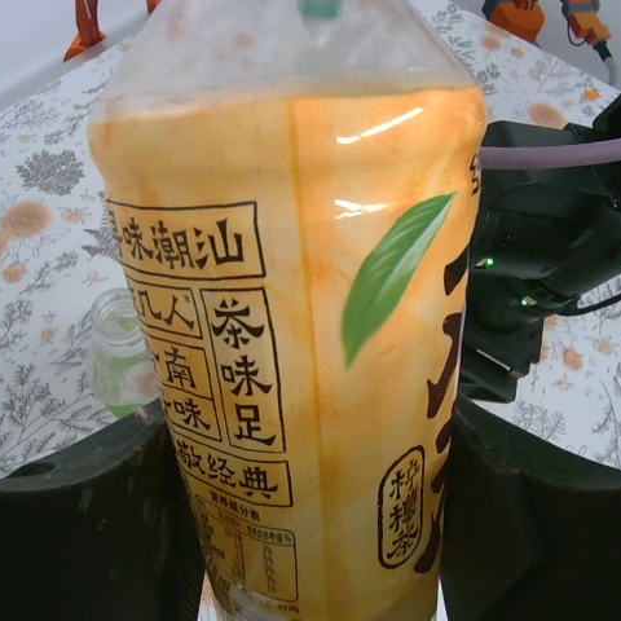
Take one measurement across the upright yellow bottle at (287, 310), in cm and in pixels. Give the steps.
Actual size ≈ 5.6 cm
Edge pixels: (137, 310), (465, 310)
Size in pixels = 465 − 137 = 328 px
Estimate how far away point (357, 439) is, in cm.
8.4
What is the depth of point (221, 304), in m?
0.074
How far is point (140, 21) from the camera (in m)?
0.632
